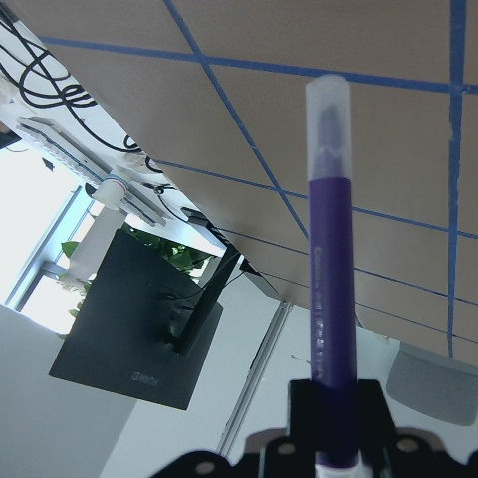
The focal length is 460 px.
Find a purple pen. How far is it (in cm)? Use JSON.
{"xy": [328, 92], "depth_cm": 16.2}
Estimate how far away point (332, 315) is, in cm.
14.8
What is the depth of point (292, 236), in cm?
80.7
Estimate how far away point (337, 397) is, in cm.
14.3
